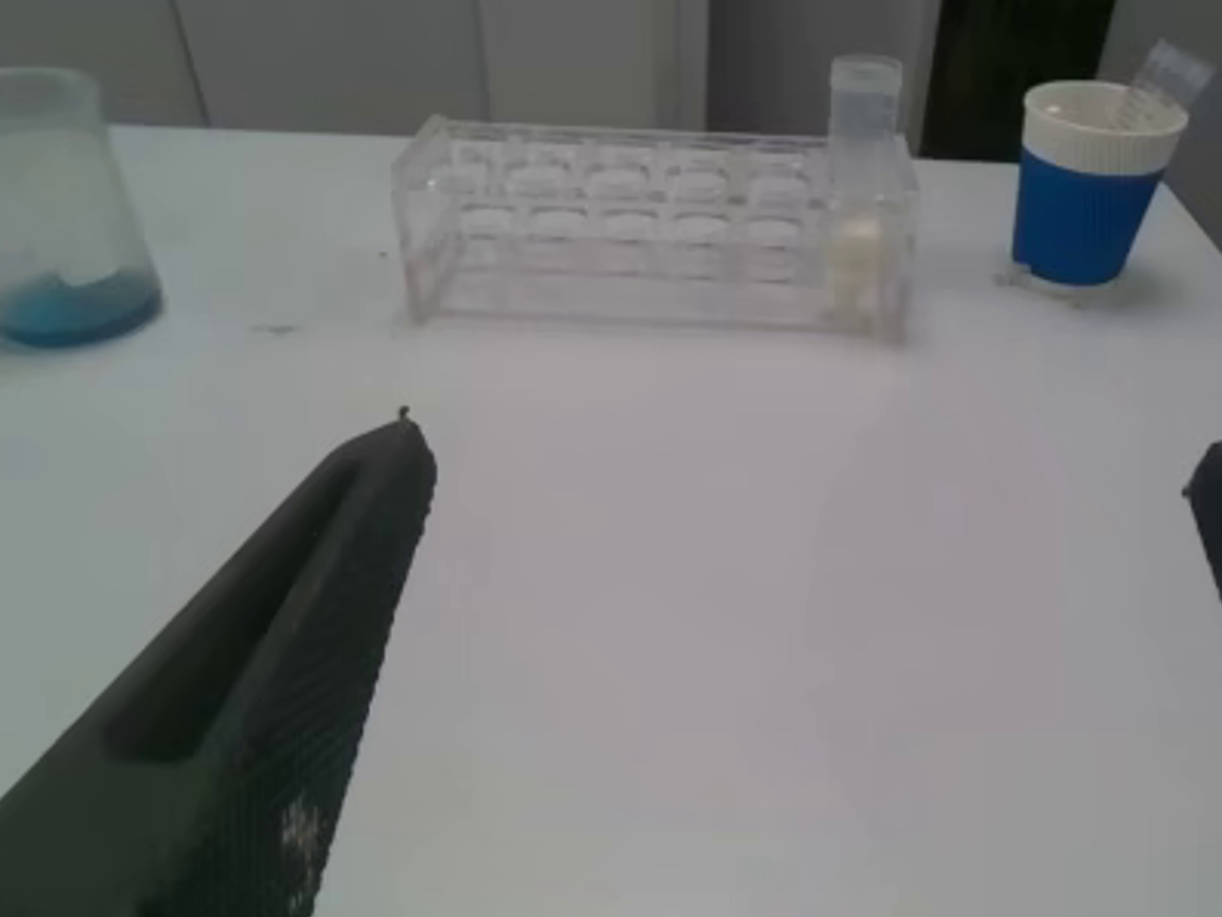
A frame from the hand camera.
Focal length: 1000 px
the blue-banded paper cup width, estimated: 0.065 m
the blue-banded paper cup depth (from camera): 0.473 m
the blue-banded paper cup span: 0.105 m
